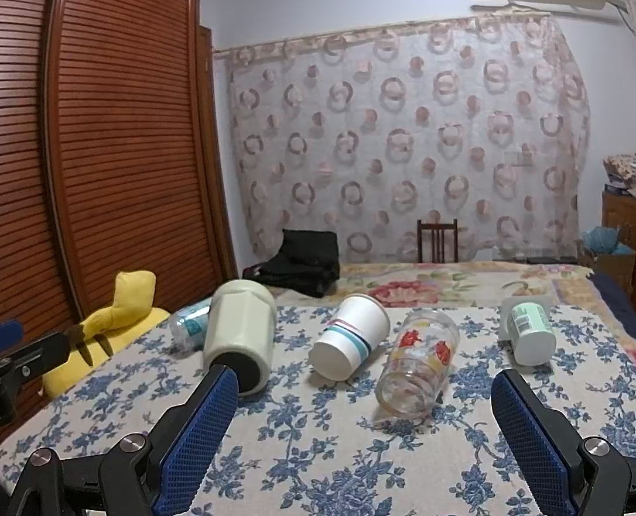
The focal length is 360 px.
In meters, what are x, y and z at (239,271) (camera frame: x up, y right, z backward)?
(-0.091, -0.568, -2.556)

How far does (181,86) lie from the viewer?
49.46 inches

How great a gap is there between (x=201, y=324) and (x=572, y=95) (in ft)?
7.421

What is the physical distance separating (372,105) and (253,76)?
845mm

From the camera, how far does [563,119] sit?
165.0 centimetres

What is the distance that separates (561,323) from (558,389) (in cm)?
14.8

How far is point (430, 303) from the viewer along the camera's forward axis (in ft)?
3.776

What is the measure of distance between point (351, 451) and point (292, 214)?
218.2 centimetres

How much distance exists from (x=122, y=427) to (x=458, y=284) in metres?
1.211

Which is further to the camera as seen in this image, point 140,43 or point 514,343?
point 140,43

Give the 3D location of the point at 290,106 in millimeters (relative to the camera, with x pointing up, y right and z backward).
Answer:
(977, -196, -2192)

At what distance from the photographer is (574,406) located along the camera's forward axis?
0.246 metres

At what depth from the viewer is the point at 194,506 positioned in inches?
8.49

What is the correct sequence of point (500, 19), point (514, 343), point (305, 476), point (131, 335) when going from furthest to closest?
1. point (500, 19)
2. point (131, 335)
3. point (514, 343)
4. point (305, 476)

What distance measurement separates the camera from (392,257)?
2.253m

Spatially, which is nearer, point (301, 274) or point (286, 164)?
point (301, 274)

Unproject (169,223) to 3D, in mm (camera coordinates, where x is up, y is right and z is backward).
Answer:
(129, -548, -1246)

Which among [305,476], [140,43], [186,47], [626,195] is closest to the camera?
[305,476]

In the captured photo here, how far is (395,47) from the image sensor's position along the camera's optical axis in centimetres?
189.2

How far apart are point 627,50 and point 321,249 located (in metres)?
2.315

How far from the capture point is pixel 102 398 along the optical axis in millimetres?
364

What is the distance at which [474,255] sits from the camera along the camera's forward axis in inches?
82.13

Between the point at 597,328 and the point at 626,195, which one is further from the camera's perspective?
the point at 626,195
